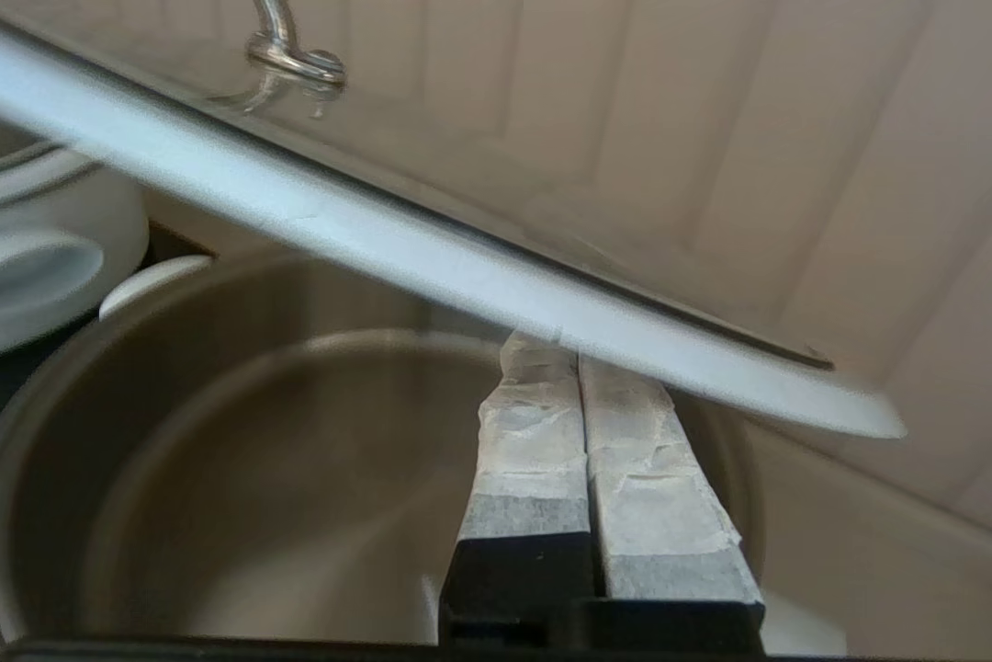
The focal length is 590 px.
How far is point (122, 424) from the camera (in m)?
0.29
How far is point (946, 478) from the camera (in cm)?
37.7
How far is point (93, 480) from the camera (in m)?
0.27
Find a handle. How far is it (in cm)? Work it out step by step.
Pixel: (11, 272)
Edges: (14, 232), (25, 312)
Size in pixels = √((25 − 14)² + (312 − 232)²) = 81 px
Actual size ≈ 5.0 cm
Distance from the camera = focal length × actual size / size in pixels = 590 × 5.0 / 81 = 36.4 cm
